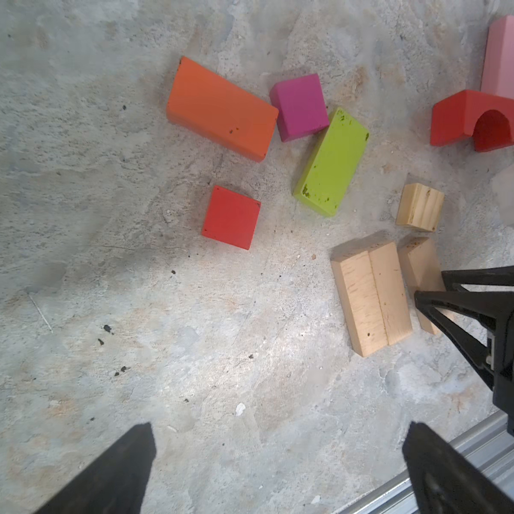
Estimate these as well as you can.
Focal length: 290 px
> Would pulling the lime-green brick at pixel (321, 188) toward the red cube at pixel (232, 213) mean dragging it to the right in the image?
No.
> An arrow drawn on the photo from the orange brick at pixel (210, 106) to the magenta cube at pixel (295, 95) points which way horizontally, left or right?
Right.
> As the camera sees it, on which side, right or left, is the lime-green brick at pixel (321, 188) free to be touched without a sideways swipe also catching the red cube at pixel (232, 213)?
Right.
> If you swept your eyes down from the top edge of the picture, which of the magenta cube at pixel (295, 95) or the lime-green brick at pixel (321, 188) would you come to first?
The magenta cube.
